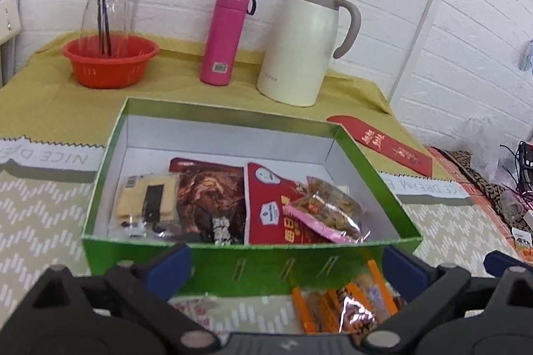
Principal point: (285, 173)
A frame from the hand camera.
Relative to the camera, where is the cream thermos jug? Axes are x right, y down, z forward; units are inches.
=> (0.2, -7.8, 23.2)
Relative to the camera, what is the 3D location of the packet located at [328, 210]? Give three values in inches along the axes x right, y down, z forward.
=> (1.3, 1.4, 11.2)
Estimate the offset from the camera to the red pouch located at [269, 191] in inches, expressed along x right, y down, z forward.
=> (-0.9, 0.8, 12.5)
